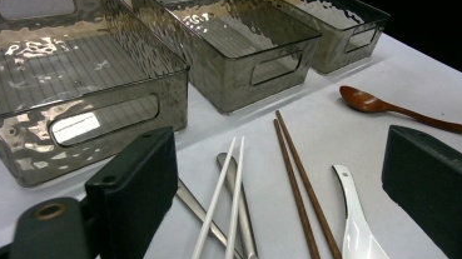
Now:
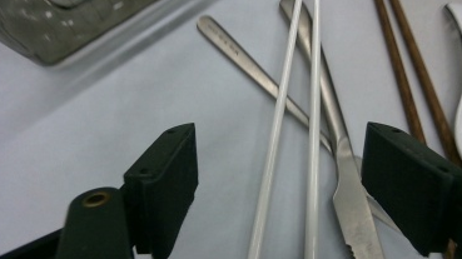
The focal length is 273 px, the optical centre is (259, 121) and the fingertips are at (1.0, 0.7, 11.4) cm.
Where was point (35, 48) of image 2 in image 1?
[26, 171]
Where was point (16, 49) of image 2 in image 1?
[10, 170]
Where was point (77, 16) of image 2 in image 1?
[67, 153]
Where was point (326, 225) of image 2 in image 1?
out of view
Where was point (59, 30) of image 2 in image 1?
[50, 161]
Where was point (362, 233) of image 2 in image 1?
out of view
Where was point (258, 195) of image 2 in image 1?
out of view
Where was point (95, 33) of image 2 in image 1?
[76, 166]
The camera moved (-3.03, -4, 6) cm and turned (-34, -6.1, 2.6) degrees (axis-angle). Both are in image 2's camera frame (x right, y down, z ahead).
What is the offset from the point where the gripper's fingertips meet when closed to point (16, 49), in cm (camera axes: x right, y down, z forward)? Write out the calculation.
In image 1: (10, 170)
Lens distortion: small, but the parallax is too slight for a reliable depth
Depth ≈ 14.6 cm
Right of the camera = (x − centre x) × depth ÷ focal length = (16 − 259) × 14.6 ÷ 273 = -13.0 cm
Down from the camera = (y − centre y) × depth ÷ focal length = (49 − 121) × 14.6 ÷ 273 = -3.9 cm
From the fingertips = (right, down, depth) − fingertips = (-13.0, -3.9, 14.6) − (1.0, 0.7, 11.4) = (-14.0, -4.6, 3.2) cm
Is that point where the fingertips would close? no
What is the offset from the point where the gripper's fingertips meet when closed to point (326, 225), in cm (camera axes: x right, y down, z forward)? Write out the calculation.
In image 1: out of view, so can't triangulate
Depth ≈ 16.1 cm
Right of the camera = (x − centre x) × depth ÷ focal length = (326 − 259) × 16.1 ÷ 273 = 4.0 cm
Down from the camera = (y − centre y) × depth ÷ focal length = (225 − 121) × 16.1 ÷ 273 = 6.1 cm
From the fingertips = (right, down, depth) − fingertips = (4.0, 6.1, 16.1) − (1.0, 0.7, 11.4) = (3.0, 5.4, 4.7) cm
Is that point where the fingertips would close? no
